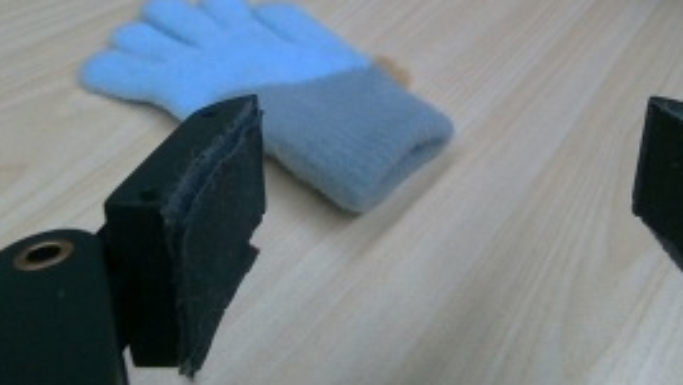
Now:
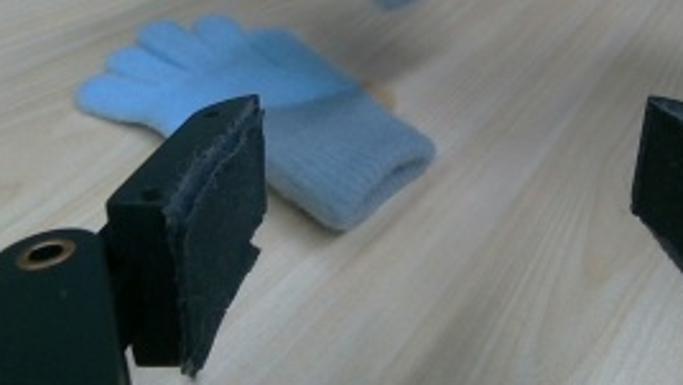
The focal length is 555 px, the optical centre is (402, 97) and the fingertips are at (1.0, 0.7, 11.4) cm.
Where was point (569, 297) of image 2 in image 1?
[594, 280]
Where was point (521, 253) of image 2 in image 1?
[543, 235]
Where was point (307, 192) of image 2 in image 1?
[322, 173]
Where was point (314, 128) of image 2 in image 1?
[328, 106]
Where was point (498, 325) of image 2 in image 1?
[521, 309]
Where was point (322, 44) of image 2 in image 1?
[333, 19]
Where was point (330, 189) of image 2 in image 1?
[346, 170]
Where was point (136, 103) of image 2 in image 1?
[142, 80]
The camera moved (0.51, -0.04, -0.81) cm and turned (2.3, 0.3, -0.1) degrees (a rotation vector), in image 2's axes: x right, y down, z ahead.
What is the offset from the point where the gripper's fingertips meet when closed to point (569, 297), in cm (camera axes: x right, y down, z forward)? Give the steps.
Match in image 1: (594, 280)
Lens distortion: small
With the camera's turn undone = (594, 280) rotated by (-2.3, -0.3, 0.1) degrees = (593, 305)
Parallax in x = 593 − 569 = 24 px
Pixels from centre = 593 − 402 = 191 px
Depth = (focal length × move right − pixels from centre × move ahead) / parallax = (555 × 0.51 − 191 × (-0.81)) / 24 = (283.05 − (-154.71)) / 24 = 437.76 / 24 = 18.2 cm
Right of the camera = (x − centre x) × depth / focal length = (569 − 402) × 18.2 / 555 = 5.5 cm
Down from the camera = (y − centre y) × depth / focal length = (297 − 97) × 18.2 / 555 = 6.6 cm
Offset = (right, down, depth) − fingertips = (5.5, 6.6, 18.2) − (1.0, 0.7, 11.4) = (4.5, 5.9, 6.8) cm
If I closed now, would that point be between the fingertips? no
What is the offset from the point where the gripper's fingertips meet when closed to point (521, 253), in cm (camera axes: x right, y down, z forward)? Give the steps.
Match in image 1: (543, 235)
Lens distortion: small
With the camera's turn undone = (543, 235) rotated by (-2.3, -0.3, 0.1) degrees = (541, 259)
Parallax in x = 541 − 521 = 20 px
Pixels from centre = 541 − 402 = 139 px
Depth = (focal length × move right − pixels from centre × move ahead) / parallax = (555 × 0.51 − 139 × (-0.81)) / 20 = (283.05 − (-112.59)) / 20 = 395.64 / 20 = 19.8 cm
Right of the camera = (x − centre x) × depth / focal length = (521 − 402) × 19.8 / 555 = 4.2 cm
Down from the camera = (y − centre y) × depth / focal length = (253 − 97) × 19.8 / 555 = 5.6 cm
Offset = (right, down, depth) − fingertips = (4.2, 5.6, 19.8) − (1.0, 0.7, 11.4) = (3.2, 4.9, 8.4) cm
If I closed now, would that point be between the fingertips? no
